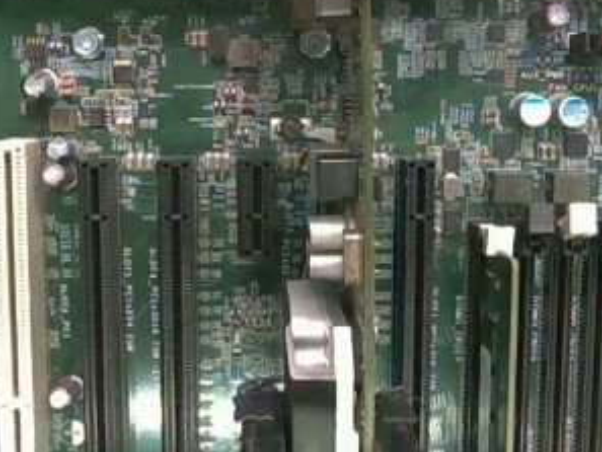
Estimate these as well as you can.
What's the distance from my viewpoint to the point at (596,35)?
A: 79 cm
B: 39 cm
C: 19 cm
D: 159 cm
C
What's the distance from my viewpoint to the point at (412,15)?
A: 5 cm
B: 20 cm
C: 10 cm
B
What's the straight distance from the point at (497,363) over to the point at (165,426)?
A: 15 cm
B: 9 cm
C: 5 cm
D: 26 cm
B
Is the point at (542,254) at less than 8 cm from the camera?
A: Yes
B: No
B
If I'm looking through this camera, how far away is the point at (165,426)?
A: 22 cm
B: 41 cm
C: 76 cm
A
